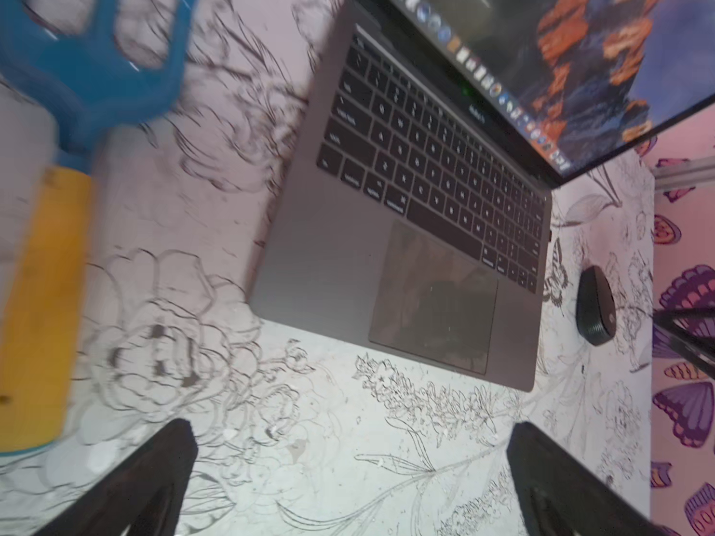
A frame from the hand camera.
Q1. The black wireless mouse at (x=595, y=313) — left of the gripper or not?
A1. No

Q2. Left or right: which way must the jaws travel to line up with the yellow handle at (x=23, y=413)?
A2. Left

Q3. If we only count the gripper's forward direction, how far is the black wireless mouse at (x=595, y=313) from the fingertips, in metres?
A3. 0.27m

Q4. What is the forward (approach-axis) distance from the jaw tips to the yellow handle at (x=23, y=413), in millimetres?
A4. 19mm

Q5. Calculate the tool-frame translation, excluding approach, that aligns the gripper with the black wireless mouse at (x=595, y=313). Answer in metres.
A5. 0.30m right, 0.16m down

